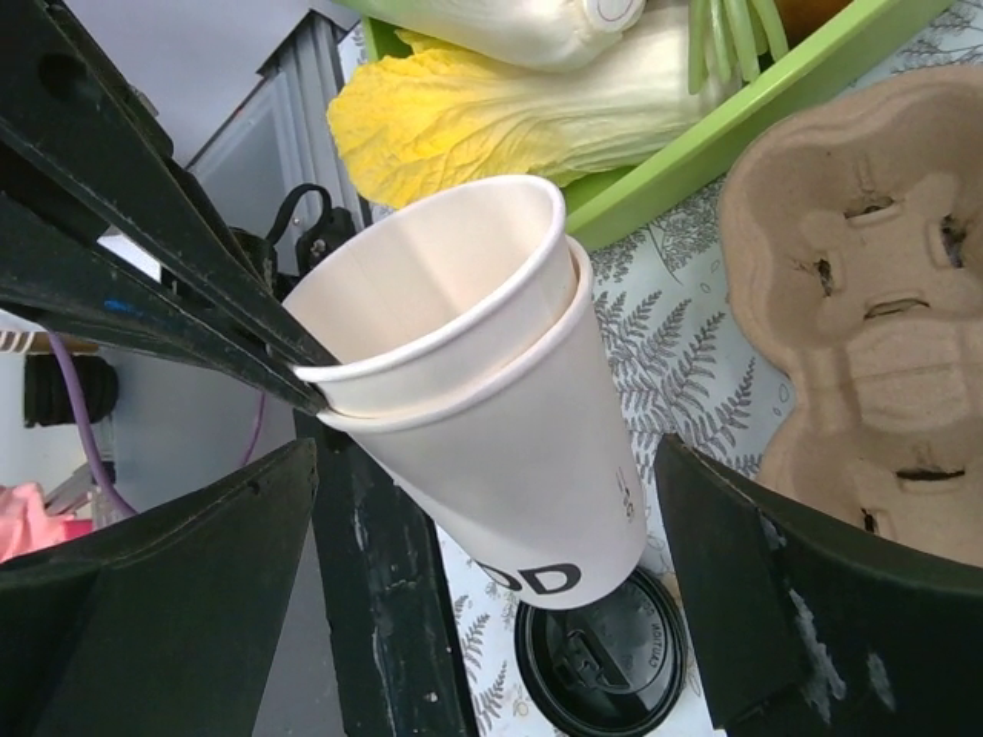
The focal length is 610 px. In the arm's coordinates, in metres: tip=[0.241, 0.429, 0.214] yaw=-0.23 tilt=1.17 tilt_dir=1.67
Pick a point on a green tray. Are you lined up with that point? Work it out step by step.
Green tray: at (608, 203)
Where the gripper would land if it went straight down: (486, 452)
Error right in the picture ≈ -0.015 m, after correcting for the viewing angle (in raw pixels, the point is right of the landing spot)
Error up in the picture ≈ 0.114 m
Picture right, in the arm's axes = (cos(yaw), sin(yaw)) = (cos(-0.23), sin(-0.23)) = (0.974, -0.228)
Picture up, in the arm's axes = (-sin(yaw), cos(yaw)) = (0.228, 0.974)
Move = error right × picture right + error up × picture up = -0.015 × (0.974, -0.228) + 0.114 × (0.228, 0.974) = (0.011, 0.114) m
Goal = tip + move = (0.241, 0.429) + (0.011, 0.114) = (0.252, 0.543) m
Distance to move = √(0.011² + 0.114²) = 0.115 m
Lined up (within 0.02 m)? 0.115 ≥ 0.02, so no
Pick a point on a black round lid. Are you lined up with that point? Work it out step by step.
Black round lid: at (602, 664)
Where the gripper would land if it went straight down: (486, 452)
Error right in the picture ≈ -0.063 m, after correcting for the viewing angle (in raw pixels, the point is right of the landing spot)
Error up in the picture ≈ -0.098 m
Picture right, in the arm's axes = (cos(yaw), sin(yaw)) = (cos(-0.23), sin(-0.23)) = (0.974, -0.228)
Picture up, in the arm's axes = (-sin(yaw), cos(yaw)) = (0.228, 0.974)
Move = error right × picture right + error up × picture up = -0.063 × (0.974, -0.228) + (-0.098) × (0.228, 0.974) = (-0.084, -0.081) m
Goal = tip + move = (0.241, 0.429) + (-0.084, -0.081) = (0.157, 0.348) m
Distance to move = √((-0.084)² + (-0.081)²) = 0.117 m
Lined up (within 0.02 m)? 0.117 ≥ 0.02, so no
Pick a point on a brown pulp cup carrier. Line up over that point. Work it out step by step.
Brown pulp cup carrier: at (851, 208)
Where the gripper would land if it went straight down: (486, 452)
Error right in the picture ≈ 0.070 m
Error up in the picture ≈ 0.107 m
Picture right, in the arm's axes = (cos(yaw), sin(yaw)) = (cos(-0.23), sin(-0.23)) = (0.974, -0.228)
Picture up, in the arm's axes = (-sin(yaw), cos(yaw)) = (0.228, 0.974)
Move = error right × picture right + error up × picture up = 0.070 × (0.974, -0.228) + 0.107 × (0.228, 0.974) = (0.093, 0.088) m
Goal = tip + move = (0.241, 0.429) + (0.093, 0.088) = (0.334, 0.517) m
Distance to move = √(0.093² + 0.088²) = 0.128 m
Lined up already (within 0.02 m)? 0.128 ≥ 0.02, so no
